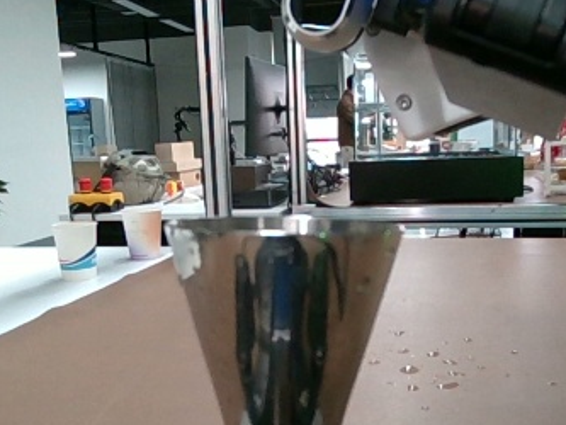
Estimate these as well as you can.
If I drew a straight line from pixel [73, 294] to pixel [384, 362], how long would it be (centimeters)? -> 50.7 cm.
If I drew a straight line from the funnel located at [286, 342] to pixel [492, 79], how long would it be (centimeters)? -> 12.1 cm.
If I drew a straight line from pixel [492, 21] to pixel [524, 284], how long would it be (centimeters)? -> 69.7 cm.
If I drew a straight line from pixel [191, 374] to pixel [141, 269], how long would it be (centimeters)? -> 50.8 cm.
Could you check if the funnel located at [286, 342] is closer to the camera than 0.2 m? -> Yes.
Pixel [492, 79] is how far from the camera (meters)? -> 0.192 m.
